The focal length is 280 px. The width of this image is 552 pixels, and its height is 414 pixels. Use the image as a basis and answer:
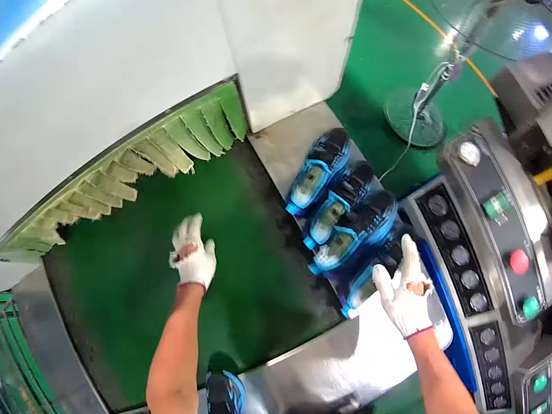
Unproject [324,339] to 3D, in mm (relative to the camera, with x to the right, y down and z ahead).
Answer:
(174, 456, 890)

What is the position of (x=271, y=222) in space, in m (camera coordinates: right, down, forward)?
(-0.011, 0.038, 0.699)

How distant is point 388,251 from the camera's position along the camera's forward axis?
58.2 cm

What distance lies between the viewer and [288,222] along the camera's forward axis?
690mm

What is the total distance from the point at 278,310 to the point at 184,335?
0.926 feet

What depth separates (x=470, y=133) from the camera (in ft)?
1.44

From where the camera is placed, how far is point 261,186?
709 mm

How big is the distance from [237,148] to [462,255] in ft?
2.29

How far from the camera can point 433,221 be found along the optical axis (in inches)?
28.28

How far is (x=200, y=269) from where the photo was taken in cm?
52.8

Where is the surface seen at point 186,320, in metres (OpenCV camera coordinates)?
(-0.151, 0.193, 0.434)

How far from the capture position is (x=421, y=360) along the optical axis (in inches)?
14.36

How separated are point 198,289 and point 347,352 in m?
0.67

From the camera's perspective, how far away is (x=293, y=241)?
0.68 m

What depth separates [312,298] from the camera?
653mm

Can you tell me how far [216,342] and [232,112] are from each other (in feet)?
1.90

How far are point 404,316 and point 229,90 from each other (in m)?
0.52

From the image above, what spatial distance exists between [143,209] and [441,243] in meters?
0.87
